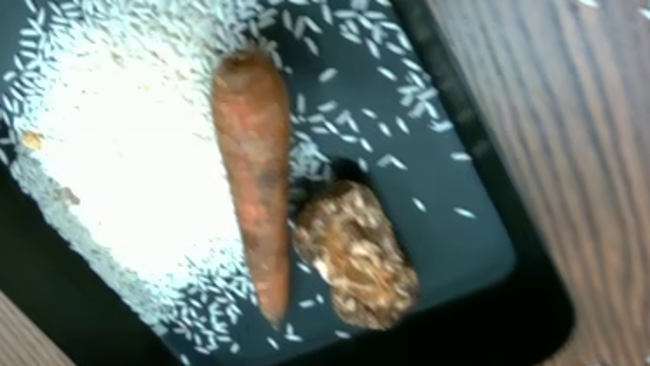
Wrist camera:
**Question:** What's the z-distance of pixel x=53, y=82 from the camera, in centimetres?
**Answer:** 20.7

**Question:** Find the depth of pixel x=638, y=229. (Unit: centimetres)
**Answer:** 23.4

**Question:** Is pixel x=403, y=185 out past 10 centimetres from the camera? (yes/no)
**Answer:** yes

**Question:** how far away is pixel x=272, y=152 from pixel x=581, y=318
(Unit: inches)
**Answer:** 6.2

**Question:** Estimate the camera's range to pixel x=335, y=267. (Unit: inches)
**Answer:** 8.9

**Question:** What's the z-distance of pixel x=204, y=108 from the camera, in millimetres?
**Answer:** 210

